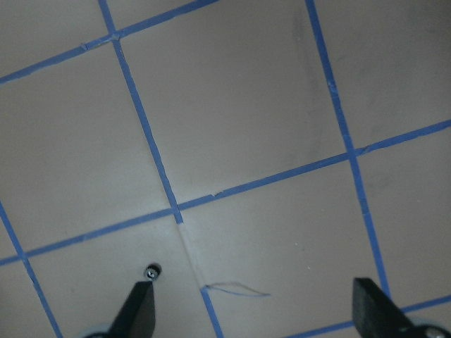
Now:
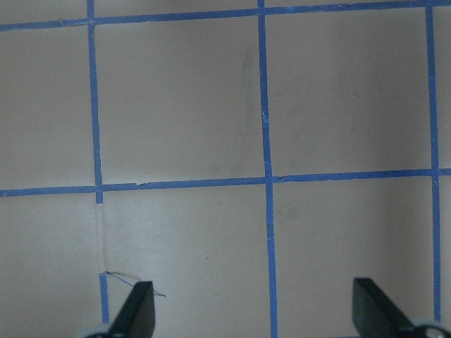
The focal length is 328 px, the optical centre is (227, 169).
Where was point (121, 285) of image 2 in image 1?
[224, 295]
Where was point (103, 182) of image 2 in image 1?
[178, 202]
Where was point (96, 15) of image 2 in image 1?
[117, 28]
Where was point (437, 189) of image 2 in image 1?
out of view
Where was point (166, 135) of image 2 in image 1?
[229, 136]
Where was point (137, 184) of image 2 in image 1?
[213, 194]
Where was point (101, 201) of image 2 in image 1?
[181, 221]
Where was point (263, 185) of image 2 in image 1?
[347, 161]
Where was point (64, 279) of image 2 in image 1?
[168, 302]
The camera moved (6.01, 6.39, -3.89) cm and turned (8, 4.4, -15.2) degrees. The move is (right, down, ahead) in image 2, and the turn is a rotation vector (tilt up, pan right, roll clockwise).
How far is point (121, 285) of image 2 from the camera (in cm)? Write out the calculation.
Match in image 1: (224, 295)
Lens distortion: small
With the camera's turn undone = (224, 295) rotated by (-8, -4.4, 15.2) degrees = (156, 342)
Shift in y = 342 - 285 = 57 px
Pixels from centre = 342 - 169 = 173 px
Depth = (focal length * move down - pixels from centre * move ahead) / shift = (328 * 6.39 - 173 * (-3.89)) / 57 = (2095.92 - (-672.97)) / 57 = 2768.89 / 57 = 48.6 cm
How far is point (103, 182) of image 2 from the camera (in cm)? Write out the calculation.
Match in image 1: (178, 202)
Lens distortion: small
With the camera's turn undone = (178, 202) rotated by (-8, -4.4, 15.2) degrees = (137, 231)
Shift in y = 231 - 182 = 49 px
Pixels from centre = 231 - 169 = 62 px
Depth = (focal length * move down - pixels from centre * move ahead) / shift = (328 * 6.39 - 62 * (-3.89)) / 49 = (2095.92 - (-241.18)) / 49 = 2337.1 / 49 = 47.7 cm
